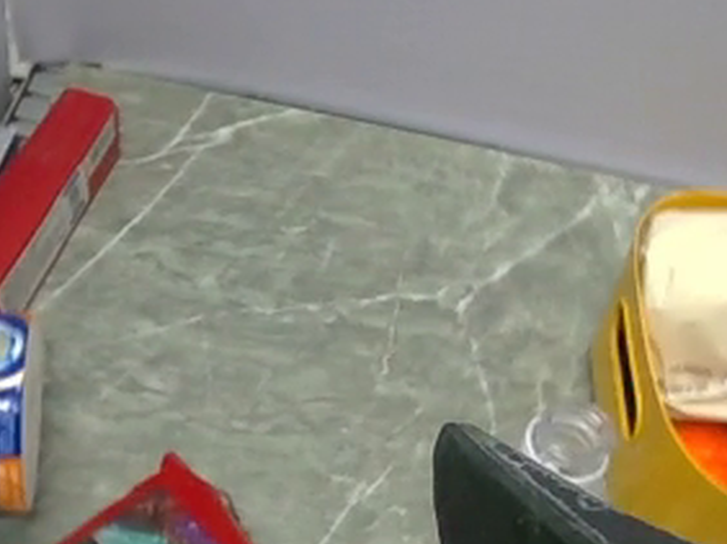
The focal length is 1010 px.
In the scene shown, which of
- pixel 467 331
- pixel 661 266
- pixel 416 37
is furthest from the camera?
pixel 416 37

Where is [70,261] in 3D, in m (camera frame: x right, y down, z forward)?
(-0.194, -0.007, 0.649)

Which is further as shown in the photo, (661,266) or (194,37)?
(194,37)

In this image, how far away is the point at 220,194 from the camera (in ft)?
2.330

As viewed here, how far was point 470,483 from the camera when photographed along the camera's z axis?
13.6 centimetres

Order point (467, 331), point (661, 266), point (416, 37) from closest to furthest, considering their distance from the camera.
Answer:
point (661, 266) → point (467, 331) → point (416, 37)

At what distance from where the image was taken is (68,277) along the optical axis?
2.099 ft

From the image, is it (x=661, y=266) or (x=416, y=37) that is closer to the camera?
(x=661, y=266)

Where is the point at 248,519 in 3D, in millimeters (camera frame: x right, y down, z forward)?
(-65, 139, 561)

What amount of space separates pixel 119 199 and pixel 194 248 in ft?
0.219

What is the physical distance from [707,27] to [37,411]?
19.54 inches

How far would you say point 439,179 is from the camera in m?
0.758

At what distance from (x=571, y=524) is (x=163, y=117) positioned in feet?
2.227

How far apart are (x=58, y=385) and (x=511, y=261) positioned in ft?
1.052

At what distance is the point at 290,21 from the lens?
737 millimetres

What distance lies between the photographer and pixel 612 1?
702mm

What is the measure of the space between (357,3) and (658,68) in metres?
0.210

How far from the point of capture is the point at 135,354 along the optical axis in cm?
61.4

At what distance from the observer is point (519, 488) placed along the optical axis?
0.121 meters

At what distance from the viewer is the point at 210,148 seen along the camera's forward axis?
736 millimetres

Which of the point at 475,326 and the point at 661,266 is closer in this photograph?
the point at 661,266

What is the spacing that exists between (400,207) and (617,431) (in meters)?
0.232

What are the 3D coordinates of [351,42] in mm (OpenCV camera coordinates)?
(-11, -165, 746)
